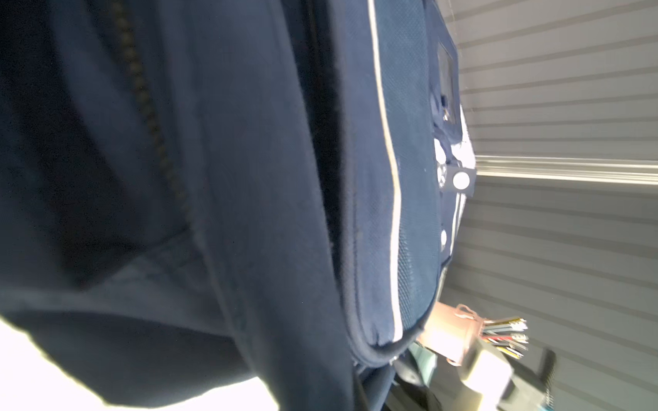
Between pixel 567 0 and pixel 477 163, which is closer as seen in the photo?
pixel 567 0

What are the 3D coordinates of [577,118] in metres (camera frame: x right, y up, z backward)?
(0.498, 0.163, -0.540)

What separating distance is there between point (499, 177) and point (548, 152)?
0.118 m

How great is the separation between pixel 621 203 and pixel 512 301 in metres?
0.298

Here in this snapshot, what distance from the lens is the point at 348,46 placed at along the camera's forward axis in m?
0.068

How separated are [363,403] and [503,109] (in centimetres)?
69.6

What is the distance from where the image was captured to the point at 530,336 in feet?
1.878

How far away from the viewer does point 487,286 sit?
2.139 ft

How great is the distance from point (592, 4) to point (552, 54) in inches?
3.17

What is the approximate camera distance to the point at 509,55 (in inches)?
19.25

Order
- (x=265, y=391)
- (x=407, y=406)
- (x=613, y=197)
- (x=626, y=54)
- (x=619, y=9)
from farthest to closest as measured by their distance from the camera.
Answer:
(x=613, y=197) → (x=626, y=54) → (x=619, y=9) → (x=407, y=406) → (x=265, y=391)

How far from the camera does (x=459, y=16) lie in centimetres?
46.5

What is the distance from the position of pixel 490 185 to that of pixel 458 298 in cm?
31.0

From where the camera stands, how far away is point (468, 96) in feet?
1.982

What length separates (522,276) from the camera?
0.622m

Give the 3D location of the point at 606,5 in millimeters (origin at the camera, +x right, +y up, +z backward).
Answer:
(384, 259, -375)

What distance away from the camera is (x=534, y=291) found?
600 mm

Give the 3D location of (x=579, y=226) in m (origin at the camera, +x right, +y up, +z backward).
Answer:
(0.565, -0.045, -0.605)

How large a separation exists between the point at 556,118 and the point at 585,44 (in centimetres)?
16.5

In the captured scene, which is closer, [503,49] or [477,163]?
[503,49]

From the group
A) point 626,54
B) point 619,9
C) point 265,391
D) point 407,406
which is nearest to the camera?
point 265,391

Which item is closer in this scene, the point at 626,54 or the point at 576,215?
the point at 626,54

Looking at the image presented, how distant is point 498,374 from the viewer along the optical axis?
7.34 inches
